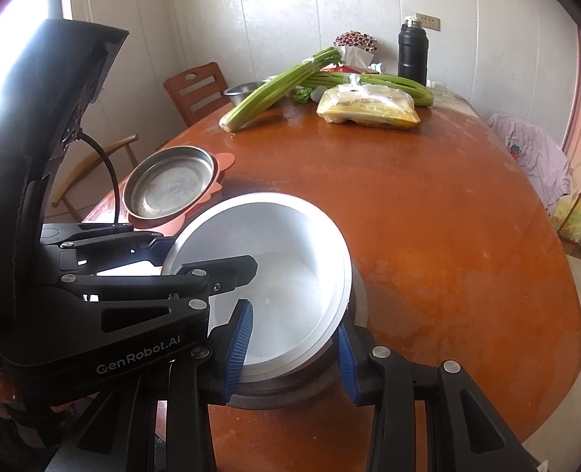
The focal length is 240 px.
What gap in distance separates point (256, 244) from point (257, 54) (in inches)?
51.99

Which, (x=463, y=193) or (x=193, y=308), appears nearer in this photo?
(x=193, y=308)

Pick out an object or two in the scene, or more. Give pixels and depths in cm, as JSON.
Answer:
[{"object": "white bowl", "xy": [296, 250], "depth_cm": 16.0}, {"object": "steel bowl", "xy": [296, 387], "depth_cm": 11.1}]

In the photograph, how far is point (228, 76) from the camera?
45.68 inches

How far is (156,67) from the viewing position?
3.132 feet

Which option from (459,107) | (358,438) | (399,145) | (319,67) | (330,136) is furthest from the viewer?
(459,107)

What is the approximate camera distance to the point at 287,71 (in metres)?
0.49

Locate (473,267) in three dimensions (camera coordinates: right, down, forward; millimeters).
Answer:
(192, 32, 197)

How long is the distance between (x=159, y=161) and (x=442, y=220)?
0.41 m

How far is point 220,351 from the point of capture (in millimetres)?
77

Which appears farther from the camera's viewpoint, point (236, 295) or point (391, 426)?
point (236, 295)

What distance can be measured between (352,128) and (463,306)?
0.39m

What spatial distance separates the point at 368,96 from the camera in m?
0.43

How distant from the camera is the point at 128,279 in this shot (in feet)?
0.26

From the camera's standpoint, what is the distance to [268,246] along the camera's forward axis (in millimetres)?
167

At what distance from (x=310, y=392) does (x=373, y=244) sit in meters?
0.16

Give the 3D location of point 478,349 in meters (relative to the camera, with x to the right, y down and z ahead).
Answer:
(0.162, 0.096, 0.141)

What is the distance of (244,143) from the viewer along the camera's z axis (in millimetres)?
435
